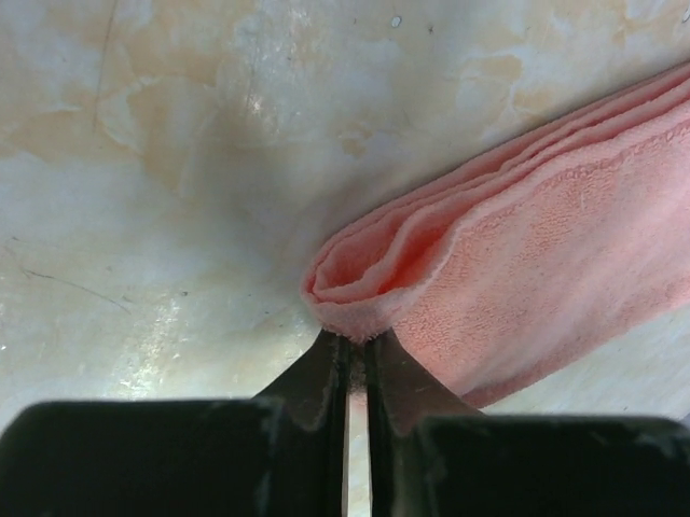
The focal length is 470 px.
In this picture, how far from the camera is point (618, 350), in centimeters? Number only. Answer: 30.6
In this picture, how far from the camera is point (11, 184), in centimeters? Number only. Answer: 8.6
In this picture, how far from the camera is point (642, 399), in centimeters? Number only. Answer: 43.1
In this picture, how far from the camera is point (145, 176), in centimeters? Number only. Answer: 9.6
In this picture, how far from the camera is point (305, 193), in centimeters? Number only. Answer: 11.6
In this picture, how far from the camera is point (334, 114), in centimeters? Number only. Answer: 10.6
